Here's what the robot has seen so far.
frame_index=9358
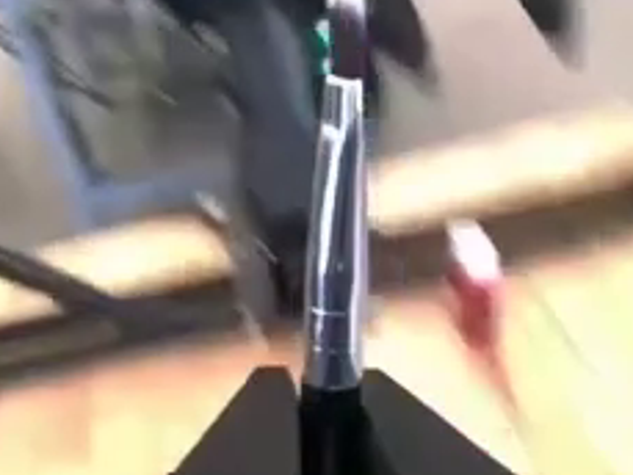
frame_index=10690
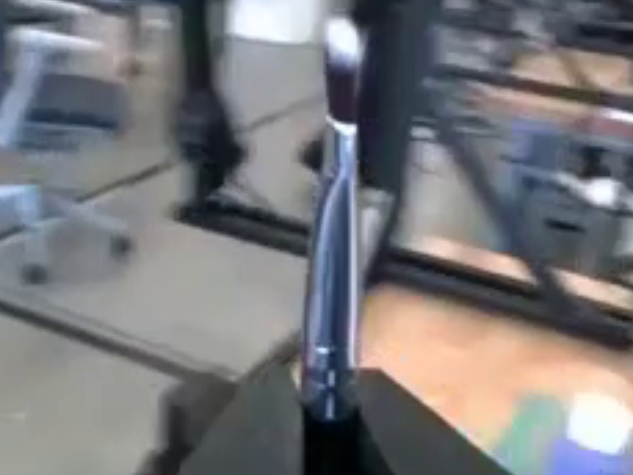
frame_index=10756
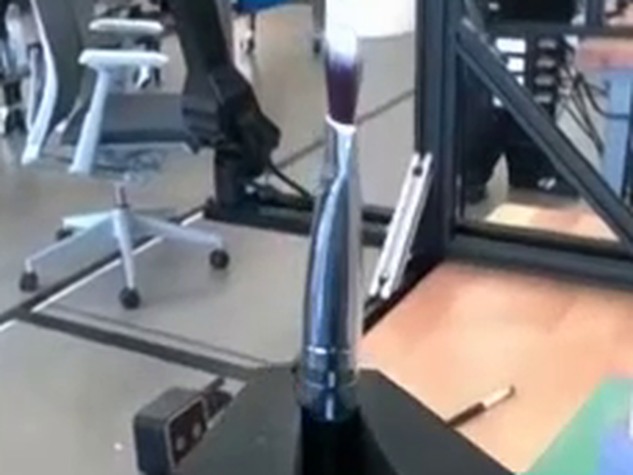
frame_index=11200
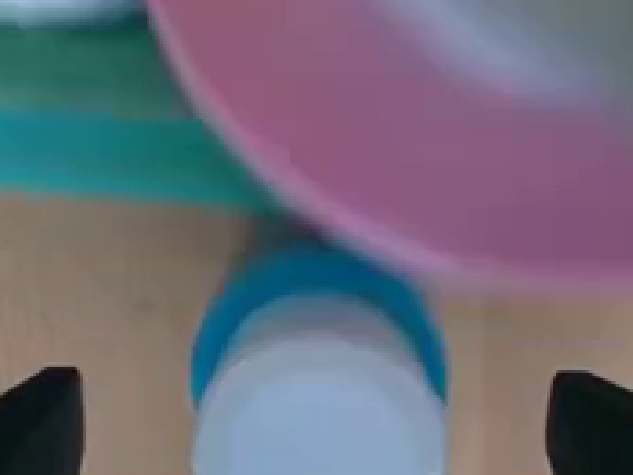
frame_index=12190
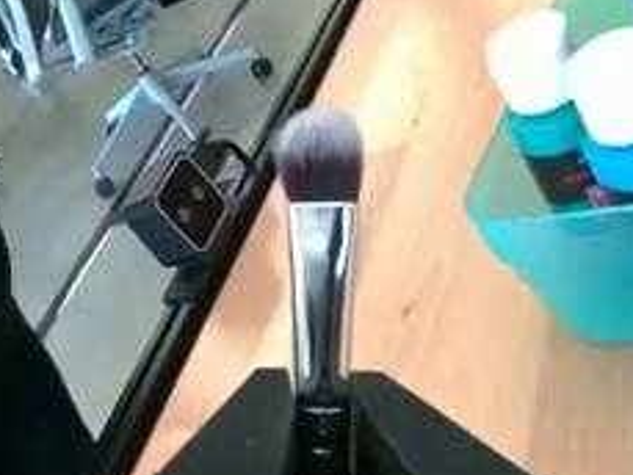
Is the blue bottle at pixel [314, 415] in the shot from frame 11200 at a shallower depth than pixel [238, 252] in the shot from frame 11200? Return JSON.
{"answer": true}
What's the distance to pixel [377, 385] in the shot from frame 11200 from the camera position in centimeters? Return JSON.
{"answer_cm": 9.1}
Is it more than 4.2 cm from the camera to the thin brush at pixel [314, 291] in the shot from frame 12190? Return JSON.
{"answer": true}
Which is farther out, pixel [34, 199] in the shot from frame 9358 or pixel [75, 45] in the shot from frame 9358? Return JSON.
{"answer": "pixel [75, 45] in the shot from frame 9358"}
